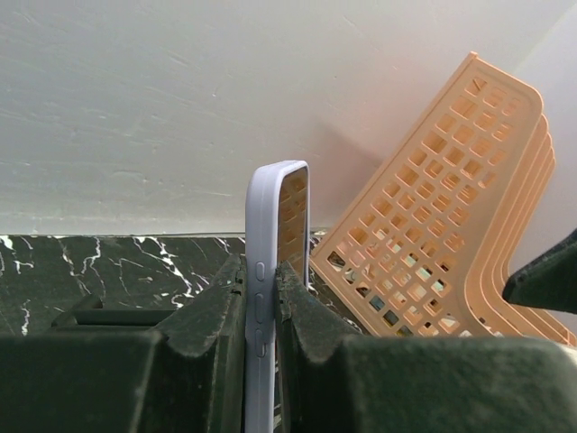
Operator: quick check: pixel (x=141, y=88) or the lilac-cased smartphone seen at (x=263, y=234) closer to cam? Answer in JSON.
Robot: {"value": "lilac-cased smartphone seen at (x=263, y=234)"}
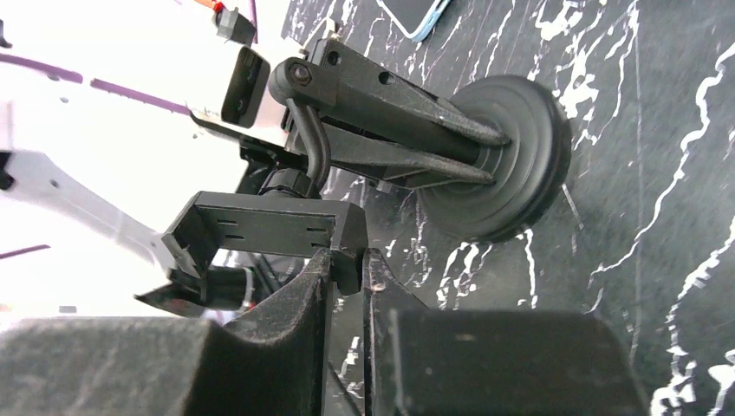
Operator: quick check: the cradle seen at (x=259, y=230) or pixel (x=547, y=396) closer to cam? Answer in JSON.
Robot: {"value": "pixel (x=547, y=396)"}
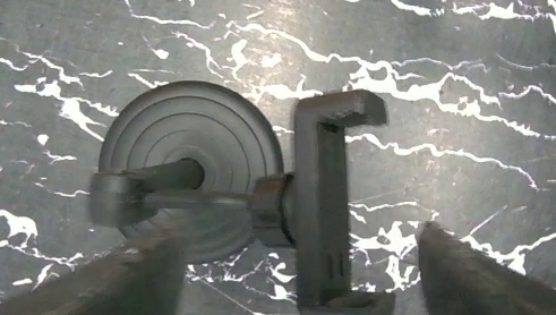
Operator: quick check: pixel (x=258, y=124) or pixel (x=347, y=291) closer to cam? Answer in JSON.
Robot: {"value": "pixel (x=347, y=291)"}
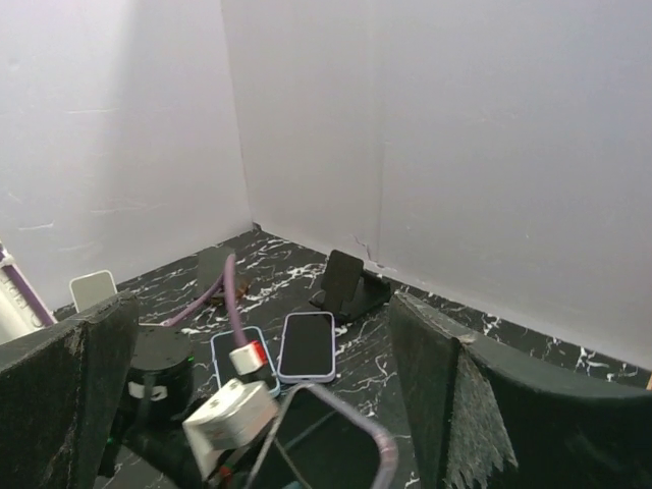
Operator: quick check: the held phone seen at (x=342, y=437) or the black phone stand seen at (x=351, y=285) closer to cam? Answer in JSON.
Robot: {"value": "held phone"}
